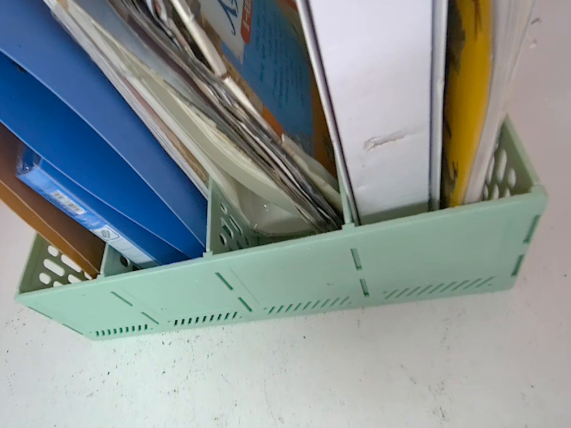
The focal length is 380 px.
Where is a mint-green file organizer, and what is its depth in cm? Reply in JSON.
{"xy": [446, 252], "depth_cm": 20.1}
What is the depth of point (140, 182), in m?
0.236
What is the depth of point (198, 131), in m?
0.226
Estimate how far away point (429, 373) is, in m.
0.229
